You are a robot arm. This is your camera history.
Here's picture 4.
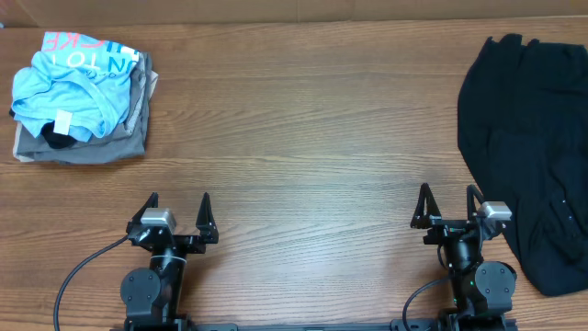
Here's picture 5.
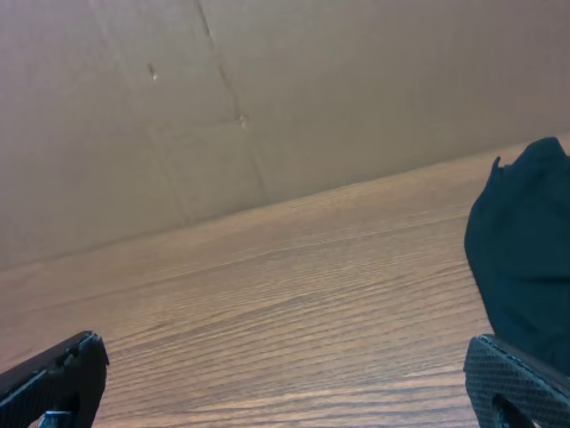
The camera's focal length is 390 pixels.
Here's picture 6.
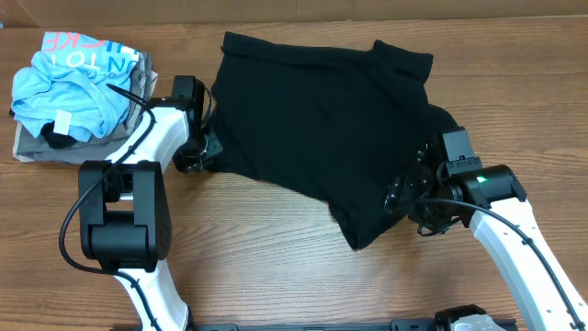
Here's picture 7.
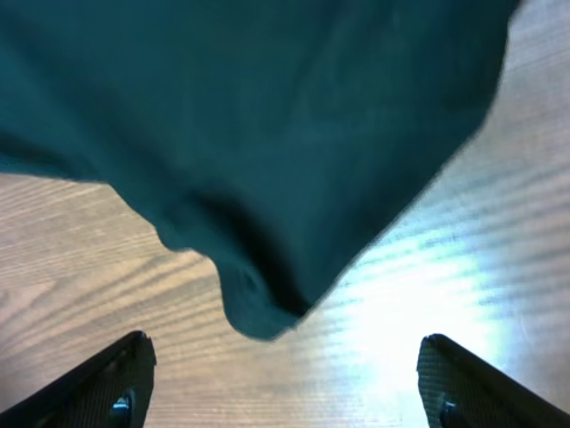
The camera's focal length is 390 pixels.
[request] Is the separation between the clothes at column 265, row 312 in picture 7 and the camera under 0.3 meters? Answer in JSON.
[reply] {"estimate": true}
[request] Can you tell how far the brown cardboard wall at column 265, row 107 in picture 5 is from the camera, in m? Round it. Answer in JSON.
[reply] {"estimate_m": 0.59}
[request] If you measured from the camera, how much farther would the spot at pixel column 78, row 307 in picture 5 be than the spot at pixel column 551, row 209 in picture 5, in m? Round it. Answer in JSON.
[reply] {"estimate_m": 0.12}
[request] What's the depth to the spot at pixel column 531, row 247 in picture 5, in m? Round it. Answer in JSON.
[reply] {"estimate_m": 0.37}
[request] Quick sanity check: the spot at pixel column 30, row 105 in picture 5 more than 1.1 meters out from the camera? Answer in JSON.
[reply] {"estimate": false}
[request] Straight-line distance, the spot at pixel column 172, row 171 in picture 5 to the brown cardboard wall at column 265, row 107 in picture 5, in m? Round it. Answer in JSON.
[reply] {"estimate_m": 0.19}
